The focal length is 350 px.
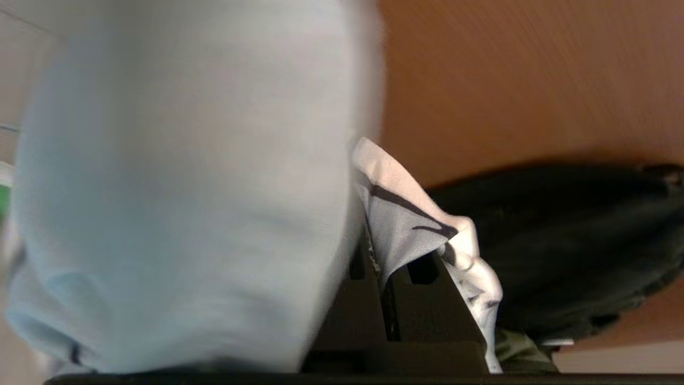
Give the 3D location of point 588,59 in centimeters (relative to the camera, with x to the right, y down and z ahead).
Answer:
(24.8, -13.4, 34.3)

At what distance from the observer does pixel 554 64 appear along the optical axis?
1.155 ft

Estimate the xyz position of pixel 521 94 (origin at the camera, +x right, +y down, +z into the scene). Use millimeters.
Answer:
(203, -111, 386)

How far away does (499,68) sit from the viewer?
0.359 metres

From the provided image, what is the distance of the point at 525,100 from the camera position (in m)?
0.393

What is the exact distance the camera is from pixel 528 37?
0.328 meters

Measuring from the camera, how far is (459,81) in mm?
375

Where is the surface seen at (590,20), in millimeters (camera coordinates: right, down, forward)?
(225, -156, 308)

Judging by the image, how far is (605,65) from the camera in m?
0.348

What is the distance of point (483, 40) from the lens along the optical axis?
0.334 metres

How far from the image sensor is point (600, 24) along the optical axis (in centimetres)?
31.1

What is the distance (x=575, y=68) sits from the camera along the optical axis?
1.158 feet
